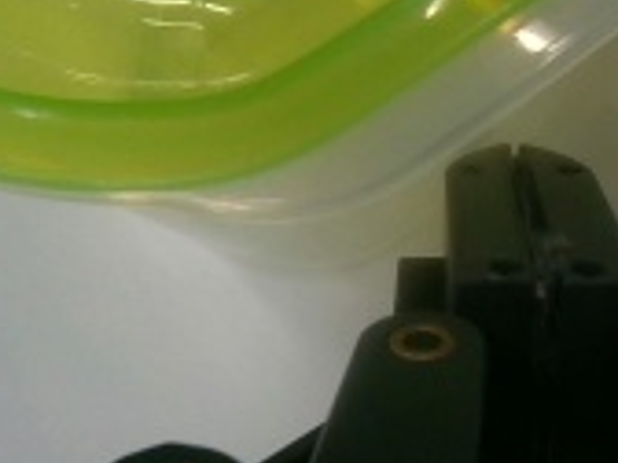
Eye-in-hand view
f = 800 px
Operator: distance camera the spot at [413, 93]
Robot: 11.2 cm
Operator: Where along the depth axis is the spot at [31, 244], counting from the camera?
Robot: 13.8 cm
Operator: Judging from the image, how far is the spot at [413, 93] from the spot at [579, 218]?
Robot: 3.8 cm
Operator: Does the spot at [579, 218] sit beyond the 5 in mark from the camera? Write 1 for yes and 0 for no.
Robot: 0
